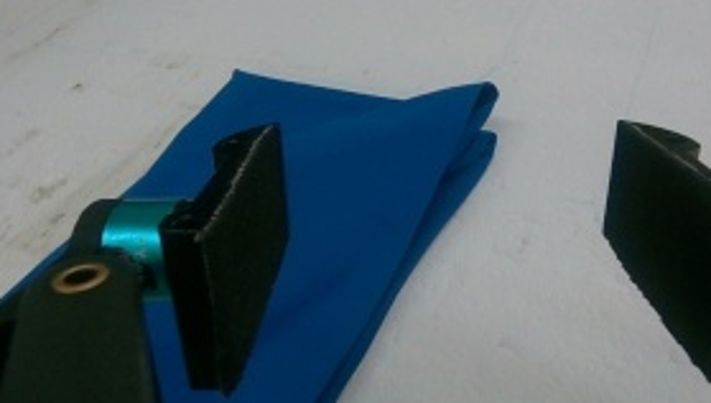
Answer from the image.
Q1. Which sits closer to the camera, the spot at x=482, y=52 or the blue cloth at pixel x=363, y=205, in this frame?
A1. The blue cloth at pixel x=363, y=205.

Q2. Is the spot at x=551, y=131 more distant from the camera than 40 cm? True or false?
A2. False.

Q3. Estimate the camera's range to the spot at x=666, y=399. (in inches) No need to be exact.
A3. 6 in.

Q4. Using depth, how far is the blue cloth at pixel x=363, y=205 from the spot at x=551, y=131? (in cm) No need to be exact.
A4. 9 cm.

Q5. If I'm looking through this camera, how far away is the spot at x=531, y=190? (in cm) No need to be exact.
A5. 23 cm.

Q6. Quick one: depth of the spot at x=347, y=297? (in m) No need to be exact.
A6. 0.22 m.

